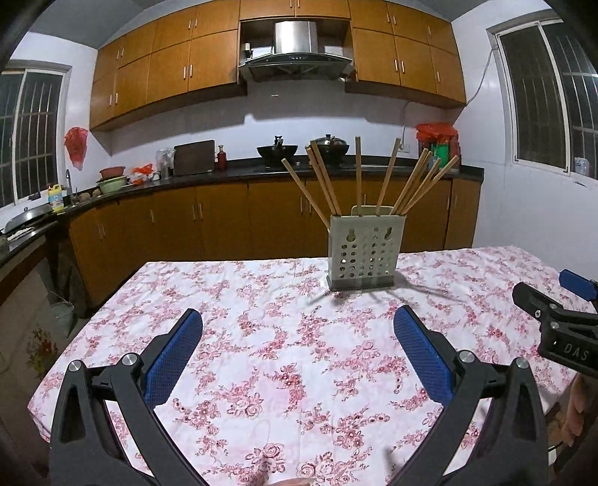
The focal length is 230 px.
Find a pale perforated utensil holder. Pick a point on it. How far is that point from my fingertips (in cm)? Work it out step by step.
Where the fingertips would meet: pixel (297, 303), depth ~ 13.1 cm
Pale perforated utensil holder: pixel (364, 245), depth ~ 39.0 cm
Ahead = object depth - fingertip depth = 39.0 - 13.1 = 25.9 cm
Right of the fingertips ~ 11.5 cm
Down from the fingertips ~ -3.0 cm
Distance = sqrt(ahead**2 + right**2 + down**2) = sqrt(25.9**2 + 11.5**2 + (-3.0)**2) = 28.5 cm
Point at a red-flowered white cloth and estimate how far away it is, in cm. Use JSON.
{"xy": [299, 380], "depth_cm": 23.8}
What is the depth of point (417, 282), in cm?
43.0
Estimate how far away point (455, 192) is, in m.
1.533
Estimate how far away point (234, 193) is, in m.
1.496
